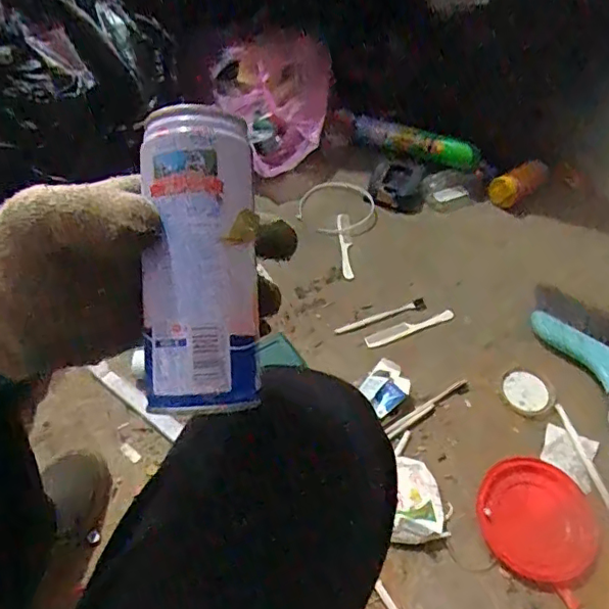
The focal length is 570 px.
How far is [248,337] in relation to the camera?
10.35 inches

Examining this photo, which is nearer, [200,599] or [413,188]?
[200,599]

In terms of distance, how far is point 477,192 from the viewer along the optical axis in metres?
1.045

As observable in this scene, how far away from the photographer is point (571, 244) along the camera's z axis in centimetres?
102.1

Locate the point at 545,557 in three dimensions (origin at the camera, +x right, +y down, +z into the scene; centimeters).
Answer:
(30.7, 32.3, 73.3)

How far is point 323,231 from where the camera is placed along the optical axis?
3.277 ft

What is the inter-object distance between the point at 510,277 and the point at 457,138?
27.3cm

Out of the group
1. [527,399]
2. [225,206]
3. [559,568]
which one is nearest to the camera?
[225,206]

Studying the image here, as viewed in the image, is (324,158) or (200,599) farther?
(324,158)

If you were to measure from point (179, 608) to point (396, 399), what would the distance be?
544 mm

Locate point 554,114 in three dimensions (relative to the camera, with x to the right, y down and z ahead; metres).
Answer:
(0.446, -0.338, 1.026)

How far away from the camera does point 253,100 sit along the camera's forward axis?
922 millimetres

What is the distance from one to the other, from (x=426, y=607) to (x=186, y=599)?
18.39 inches

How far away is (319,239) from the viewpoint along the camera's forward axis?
0.988m

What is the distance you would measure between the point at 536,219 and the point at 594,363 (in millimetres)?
315

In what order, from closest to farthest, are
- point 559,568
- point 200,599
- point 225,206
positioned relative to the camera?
point 225,206, point 200,599, point 559,568

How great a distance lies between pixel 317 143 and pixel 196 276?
2.616 feet

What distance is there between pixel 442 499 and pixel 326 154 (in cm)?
59.7

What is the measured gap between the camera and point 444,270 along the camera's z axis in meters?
0.959

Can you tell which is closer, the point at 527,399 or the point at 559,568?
the point at 559,568

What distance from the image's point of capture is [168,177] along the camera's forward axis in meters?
0.258

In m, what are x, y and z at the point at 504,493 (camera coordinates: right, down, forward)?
(0.267, 0.252, 0.769)

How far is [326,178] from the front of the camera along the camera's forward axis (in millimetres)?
1020
